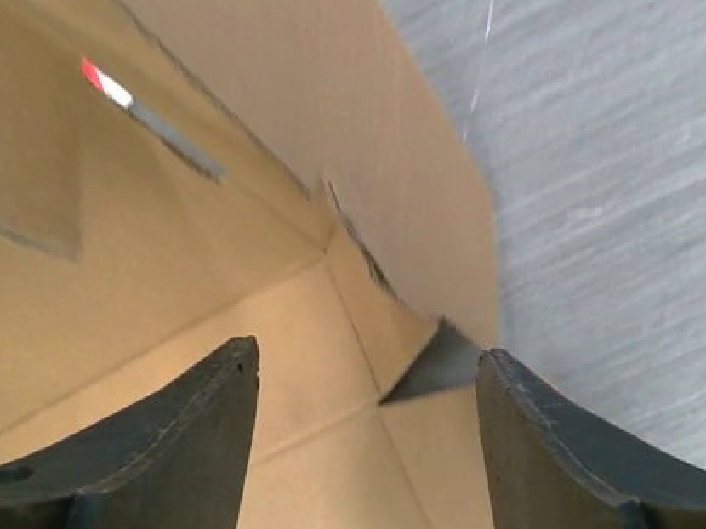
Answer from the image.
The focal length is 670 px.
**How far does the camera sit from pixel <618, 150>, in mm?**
About 231 mm.

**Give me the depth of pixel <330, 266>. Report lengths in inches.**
About 9.7 in.

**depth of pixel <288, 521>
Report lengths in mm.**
About 232 mm.

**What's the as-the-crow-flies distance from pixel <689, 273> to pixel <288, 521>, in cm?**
About 16.0 cm.

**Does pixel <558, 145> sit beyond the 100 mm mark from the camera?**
Yep.

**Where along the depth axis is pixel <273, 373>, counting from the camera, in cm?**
About 24.3 cm.

